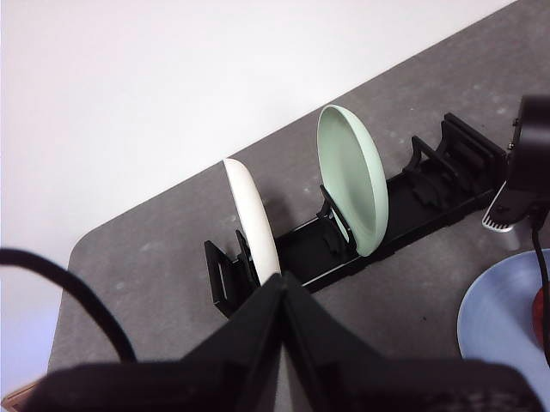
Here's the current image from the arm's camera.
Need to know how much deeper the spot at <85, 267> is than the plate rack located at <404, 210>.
22.8 cm
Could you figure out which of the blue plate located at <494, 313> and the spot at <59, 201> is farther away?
the spot at <59, 201>
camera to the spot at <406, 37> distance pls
81.0 cm
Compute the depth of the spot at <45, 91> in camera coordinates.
69.1 cm
